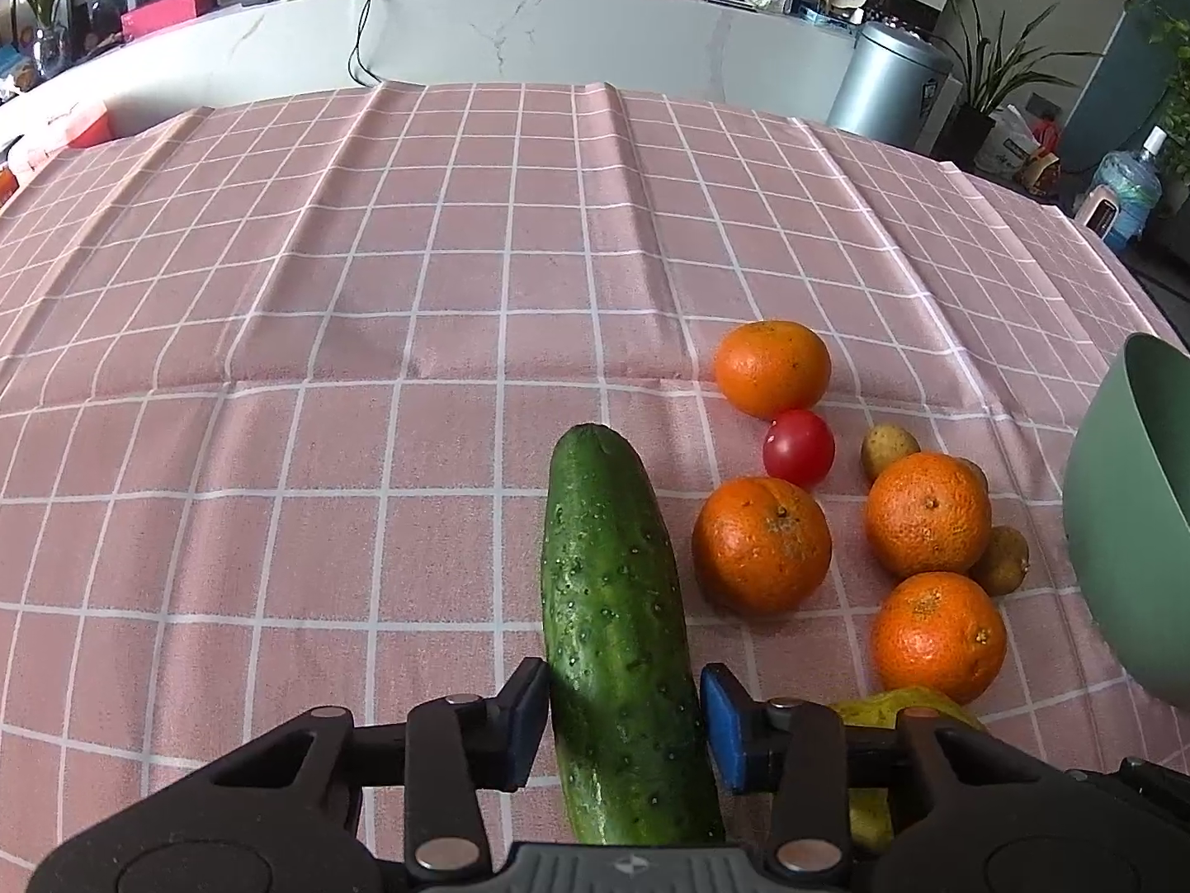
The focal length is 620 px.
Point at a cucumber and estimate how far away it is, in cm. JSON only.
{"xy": [629, 732], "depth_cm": 12.8}
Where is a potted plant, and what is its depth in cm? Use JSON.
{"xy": [991, 68], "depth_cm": 126.8}
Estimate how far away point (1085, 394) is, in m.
0.31
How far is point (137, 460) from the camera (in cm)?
18.0
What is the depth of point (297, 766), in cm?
8.0
